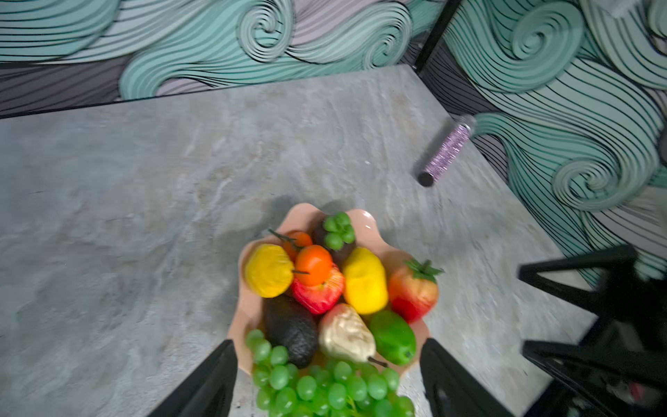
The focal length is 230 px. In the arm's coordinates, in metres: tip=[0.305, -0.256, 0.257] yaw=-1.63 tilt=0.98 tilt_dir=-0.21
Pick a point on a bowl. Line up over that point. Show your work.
Bowl: at (304, 216)
Going straight down, the gripper lands at: (289, 351)
Offset right in the picture ≈ 0.012 m
Offset up in the picture ≈ 0.158 m
Picture right, in the arm's axes = (cos(yaw), sin(yaw)) = (cos(-1.63), sin(-1.63)) = (-0.059, -0.998)
Picture up, in the arm's axes = (-sin(yaw), cos(yaw)) = (0.998, -0.059)
Move = offset right × picture right + offset up × picture up = 0.012 × (-0.059, -0.998) + 0.158 × (0.998, -0.059) = (0.157, -0.021) m
New position = tip + move = (0.305, -0.256) + (0.157, -0.021) = (0.462, -0.277) m
Distance to move = √(0.157² + (-0.021)²) = 0.158 m
Lined up to begin with (within 0.02 m)? 0.158 ≥ 0.02, so no
